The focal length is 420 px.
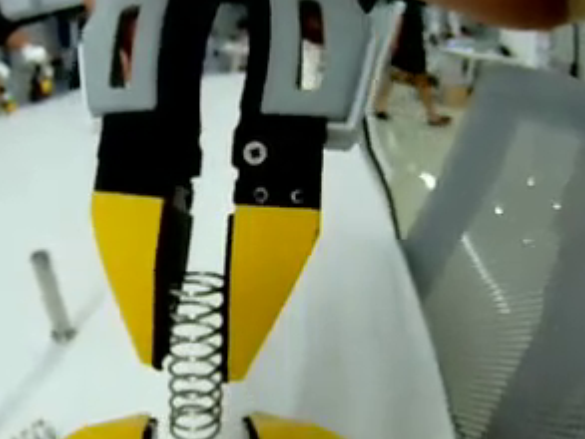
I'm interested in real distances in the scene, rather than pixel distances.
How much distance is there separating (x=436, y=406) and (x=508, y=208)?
142 millimetres

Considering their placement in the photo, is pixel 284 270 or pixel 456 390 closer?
pixel 284 270

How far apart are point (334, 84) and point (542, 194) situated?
7.93 inches

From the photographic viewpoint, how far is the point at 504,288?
248 mm

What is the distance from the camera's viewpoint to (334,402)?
19.5cm

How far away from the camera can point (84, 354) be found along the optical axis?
213mm

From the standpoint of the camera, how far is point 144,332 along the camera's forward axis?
0.103 metres

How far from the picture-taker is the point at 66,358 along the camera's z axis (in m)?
0.207

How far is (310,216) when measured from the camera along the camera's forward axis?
3.84 inches

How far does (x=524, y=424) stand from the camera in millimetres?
178

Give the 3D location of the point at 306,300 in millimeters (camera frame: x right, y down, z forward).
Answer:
(10, 52, 272)

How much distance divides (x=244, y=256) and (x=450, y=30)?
5584 millimetres

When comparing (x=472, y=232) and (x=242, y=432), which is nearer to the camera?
(x=242, y=432)

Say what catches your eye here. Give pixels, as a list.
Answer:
- held spring (194, 350)

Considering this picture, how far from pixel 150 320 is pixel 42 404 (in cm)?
13.3

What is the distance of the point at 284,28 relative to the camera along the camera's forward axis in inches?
3.96

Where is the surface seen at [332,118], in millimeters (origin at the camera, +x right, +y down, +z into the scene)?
(10, -24, 100)

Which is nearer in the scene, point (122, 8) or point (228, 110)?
point (122, 8)
